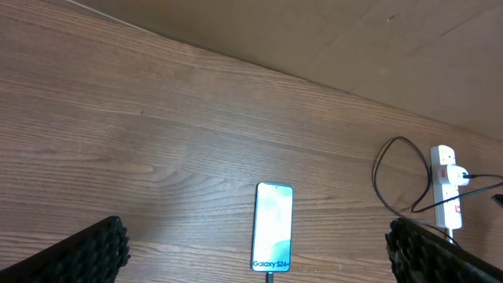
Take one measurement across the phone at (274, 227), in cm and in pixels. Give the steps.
Actual size ≈ 7.6 cm
Edge pixels: (254, 226), (292, 228)
Size in the image = √((292 − 254)² + (228 − 226)²) = 38 px
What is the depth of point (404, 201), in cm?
61.1
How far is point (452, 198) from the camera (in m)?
0.633
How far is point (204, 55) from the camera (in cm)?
52.3
